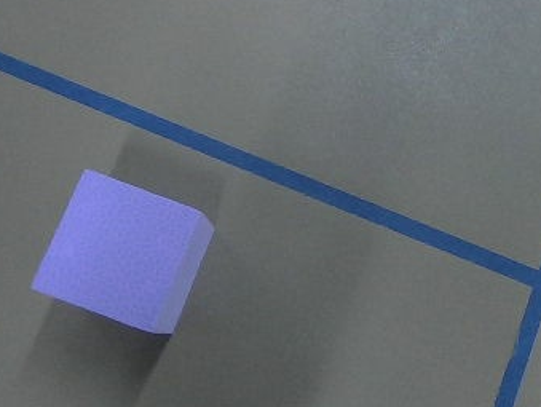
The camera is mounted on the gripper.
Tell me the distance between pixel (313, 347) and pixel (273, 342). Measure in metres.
approximately 0.022 metres
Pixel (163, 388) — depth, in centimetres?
approximately 40.5 centimetres
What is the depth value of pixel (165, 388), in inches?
approximately 15.9 inches
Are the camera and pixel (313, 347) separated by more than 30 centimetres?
yes
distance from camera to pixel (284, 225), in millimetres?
approximately 416 millimetres
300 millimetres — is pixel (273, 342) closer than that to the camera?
no
